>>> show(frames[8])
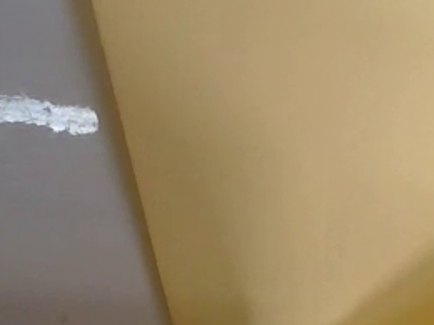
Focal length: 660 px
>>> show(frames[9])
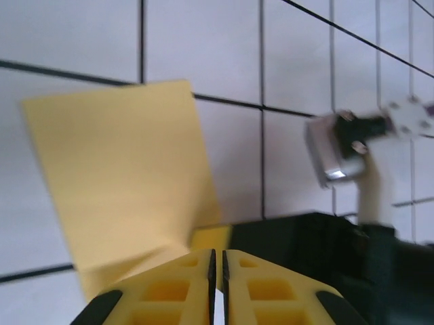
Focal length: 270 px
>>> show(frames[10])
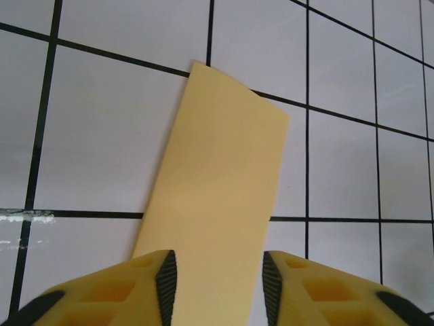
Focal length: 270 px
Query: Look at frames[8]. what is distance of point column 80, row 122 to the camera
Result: 77 millimetres.
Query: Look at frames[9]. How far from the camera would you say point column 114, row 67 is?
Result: 152 millimetres.
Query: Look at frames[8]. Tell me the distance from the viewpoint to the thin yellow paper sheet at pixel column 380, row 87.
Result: 100 millimetres.
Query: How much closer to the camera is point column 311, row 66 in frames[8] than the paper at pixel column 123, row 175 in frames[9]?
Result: 62 millimetres.
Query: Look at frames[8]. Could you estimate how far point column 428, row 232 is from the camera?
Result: 110 millimetres.
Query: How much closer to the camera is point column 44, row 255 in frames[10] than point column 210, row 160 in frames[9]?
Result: 45 millimetres.
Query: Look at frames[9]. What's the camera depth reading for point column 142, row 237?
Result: 160 millimetres.
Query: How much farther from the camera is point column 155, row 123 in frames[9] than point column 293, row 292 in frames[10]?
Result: 103 millimetres.
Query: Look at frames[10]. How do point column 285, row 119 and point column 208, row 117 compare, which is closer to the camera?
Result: Point column 208, row 117.
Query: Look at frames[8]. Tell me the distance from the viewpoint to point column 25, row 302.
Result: 77 millimetres.
